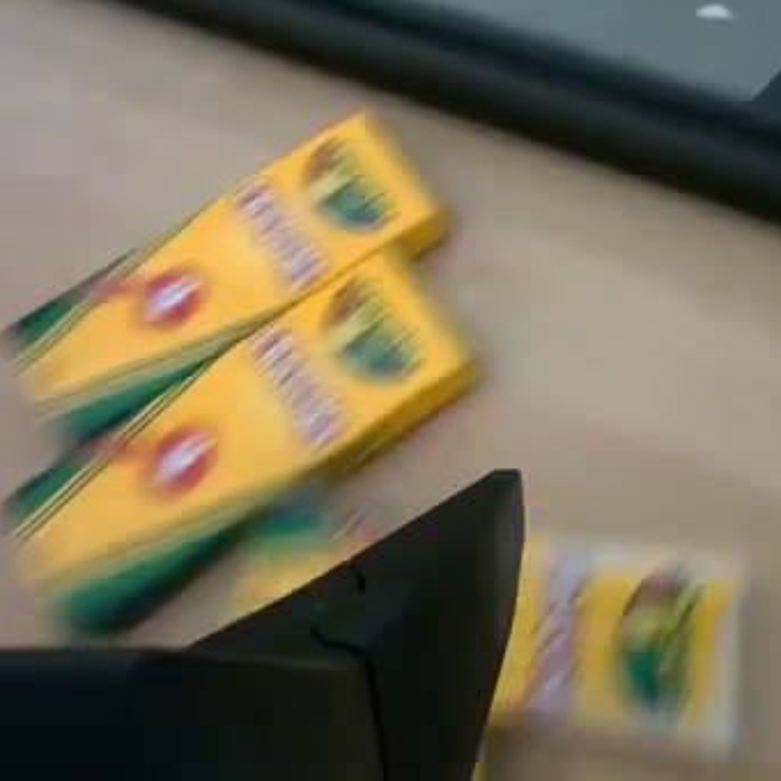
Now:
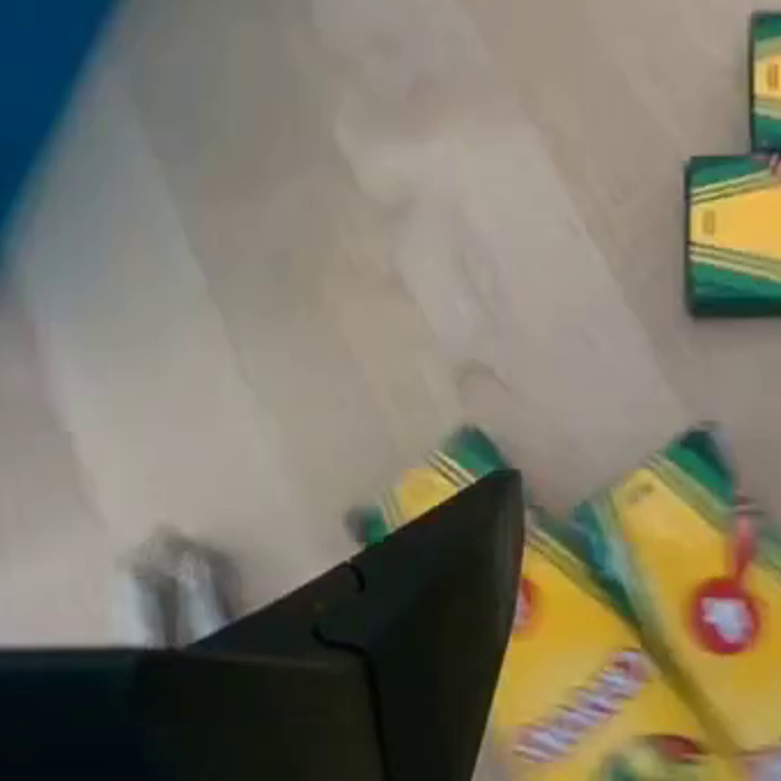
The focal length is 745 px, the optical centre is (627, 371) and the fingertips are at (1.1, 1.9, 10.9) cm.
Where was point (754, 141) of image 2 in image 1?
[67, 442]
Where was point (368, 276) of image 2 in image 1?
out of view
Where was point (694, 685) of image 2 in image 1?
out of view
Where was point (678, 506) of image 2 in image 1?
out of view
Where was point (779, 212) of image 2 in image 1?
[112, 496]
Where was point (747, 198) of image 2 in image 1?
[74, 503]
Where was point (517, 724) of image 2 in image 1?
out of view
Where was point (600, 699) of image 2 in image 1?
out of view
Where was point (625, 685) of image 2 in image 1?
out of view
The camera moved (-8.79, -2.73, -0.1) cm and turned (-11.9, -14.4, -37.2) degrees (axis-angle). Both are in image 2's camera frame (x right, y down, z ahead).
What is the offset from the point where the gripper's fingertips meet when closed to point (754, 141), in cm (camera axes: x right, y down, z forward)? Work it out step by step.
In image 1: (67, 442)
Lens distortion: small
With the camera's turn undone = (67, 442) rotated by (11.9, 14.4, 37.2) degrees = (398, 30)
Shift in x = 398 − 754 = -356 px
Pixels from centre = 398 − 627 = -229 px
Depth = (focal length × move right − pixels from centre × move ahead) / shift = (745 × (-8.79) − (-229) × (-0.1)) / (-356) = (-6548.55 − 22.9) / (-356) = -6571.45 / (-356) = 18.5 cm
Right of the camera = (x − centre x) × depth / focal length = (754 − 627) × 18.5 / 745 = 3.2 cm
Down from the camera = (y − centre y) × depth / focal length = (141 − 371) × 18.5 / 745 = -5.7 cm
Offset = (right, down, depth) − fingertips = (3.2, -5.7, 18.5) − (1.1, 1.9, 10.9) = (2.1, -7.6, 7.6) cm
Between the fingers? no
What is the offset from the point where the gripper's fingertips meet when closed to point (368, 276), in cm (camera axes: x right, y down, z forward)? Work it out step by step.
In image 1: out of view, so can't triangulate
Depth by eye ≈ 19.1 cm
Right of the camera = (x − centre x) × depth / focal length = (368 − 627) × 19.1 / 745 = -6.6 cm
Down from the camera = (y − centre y) × depth / focal length = (276 − 371) × 19.1 / 745 = -2.4 cm
Offset = (right, down, depth) − fingertips = (-6.6, -2.4, 19.1) − (1.1, 1.9, 10.9) = (-7.7, -4.3, 8.2) cm
Between the fingers? no
